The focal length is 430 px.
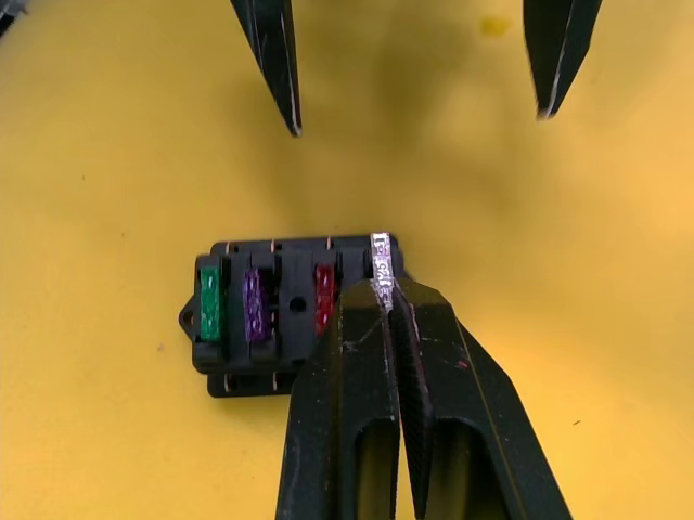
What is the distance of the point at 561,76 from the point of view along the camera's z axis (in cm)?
11.0

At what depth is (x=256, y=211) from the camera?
162mm

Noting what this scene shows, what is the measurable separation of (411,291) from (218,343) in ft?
0.25

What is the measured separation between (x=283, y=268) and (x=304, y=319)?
1.8 cm

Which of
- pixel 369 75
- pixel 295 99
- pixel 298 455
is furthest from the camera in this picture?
pixel 369 75

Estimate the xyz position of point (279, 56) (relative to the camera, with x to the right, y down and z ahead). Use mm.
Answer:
(-18, -52, 110)

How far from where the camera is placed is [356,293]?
0.09m

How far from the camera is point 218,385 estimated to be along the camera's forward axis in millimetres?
144

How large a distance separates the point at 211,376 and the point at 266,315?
0.100ft

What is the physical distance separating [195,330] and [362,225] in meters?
0.07

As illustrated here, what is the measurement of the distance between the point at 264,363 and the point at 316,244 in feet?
0.14

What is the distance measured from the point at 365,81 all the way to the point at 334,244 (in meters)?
0.07

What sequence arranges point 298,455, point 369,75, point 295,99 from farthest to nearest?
point 369,75, point 295,99, point 298,455

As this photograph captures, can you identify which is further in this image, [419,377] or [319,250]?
[319,250]

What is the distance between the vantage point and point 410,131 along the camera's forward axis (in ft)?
0.55

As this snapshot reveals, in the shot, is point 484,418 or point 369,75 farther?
point 369,75

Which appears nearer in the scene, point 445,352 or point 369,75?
point 445,352

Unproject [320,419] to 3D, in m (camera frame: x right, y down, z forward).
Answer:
(-0.004, 0.023, 0.060)

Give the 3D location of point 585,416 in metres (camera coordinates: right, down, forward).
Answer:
(0.079, 0.053, 0.139)

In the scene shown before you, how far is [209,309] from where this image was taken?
13.5 cm

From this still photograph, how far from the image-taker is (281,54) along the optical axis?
0.361 ft

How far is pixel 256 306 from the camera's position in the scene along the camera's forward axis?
135 millimetres

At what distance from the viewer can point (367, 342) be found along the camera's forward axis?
0.07 meters
